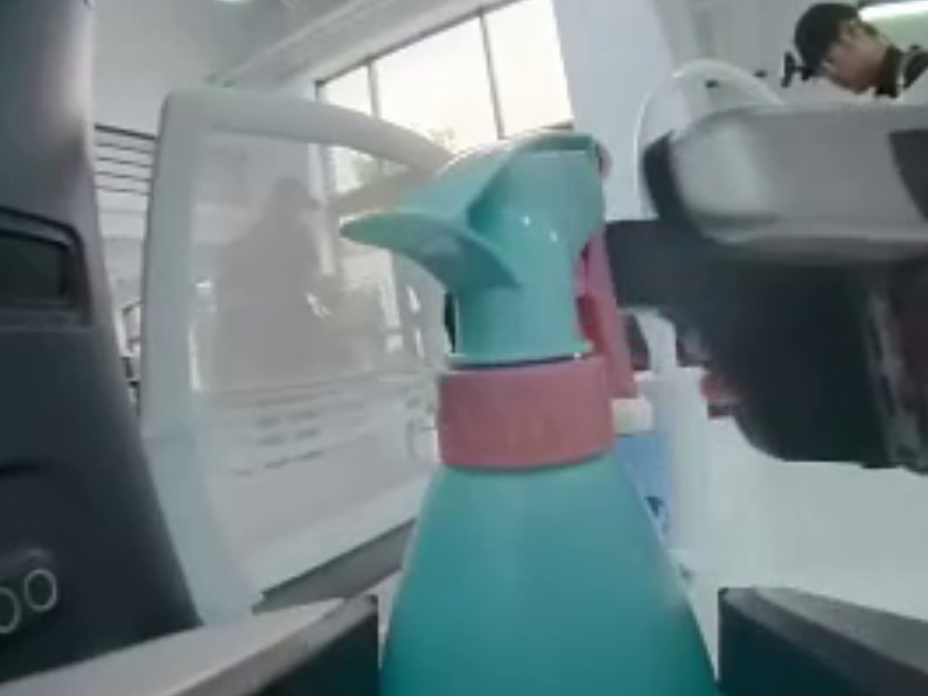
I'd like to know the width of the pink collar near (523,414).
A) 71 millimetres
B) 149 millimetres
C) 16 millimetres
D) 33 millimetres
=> C
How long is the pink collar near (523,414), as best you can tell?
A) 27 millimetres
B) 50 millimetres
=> A
